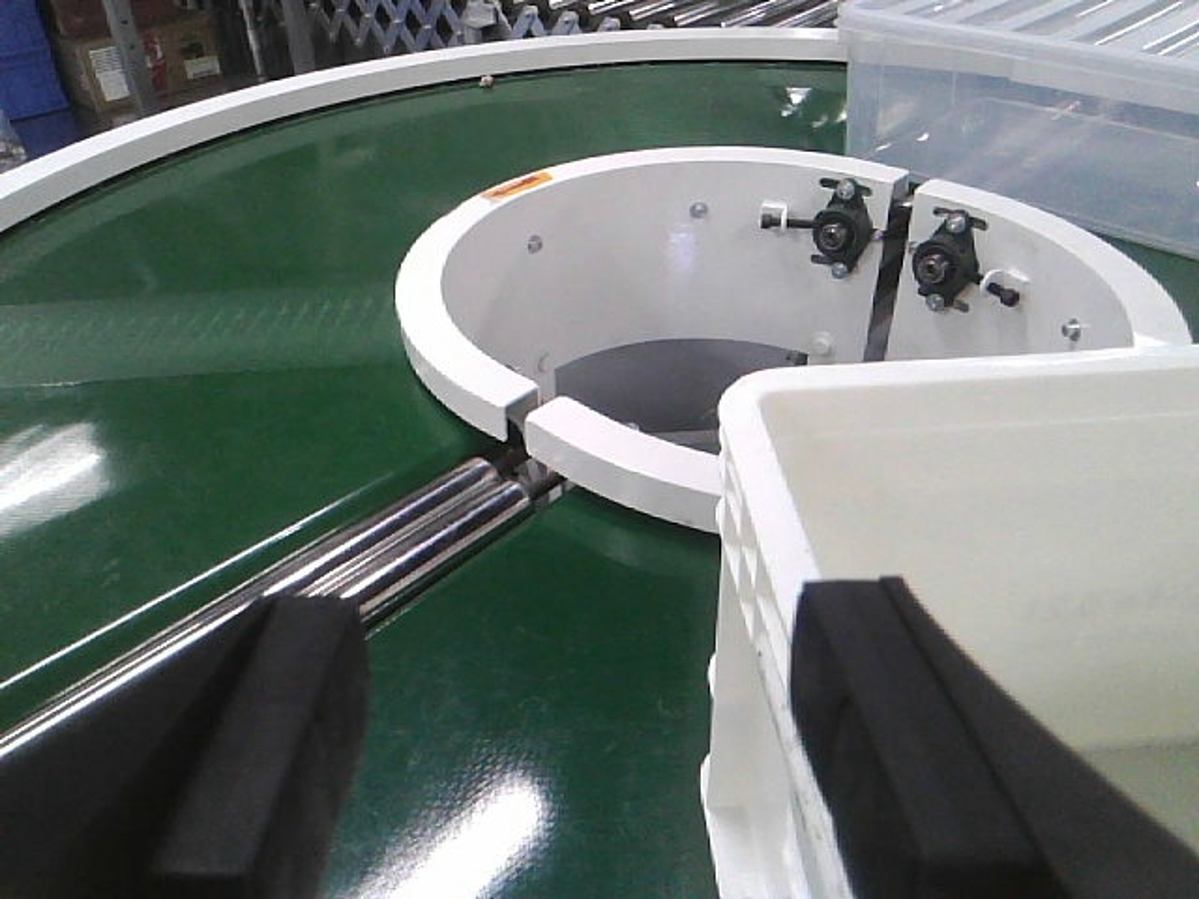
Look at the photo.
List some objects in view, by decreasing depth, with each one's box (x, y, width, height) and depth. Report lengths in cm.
- white ring-shaped frame: [395, 146, 795, 384]; 101.9 cm
- white plastic bin: [839, 0, 360, 258]; 88.3 cm
- white plastic bin: [704, 348, 495, 551]; 36.3 cm

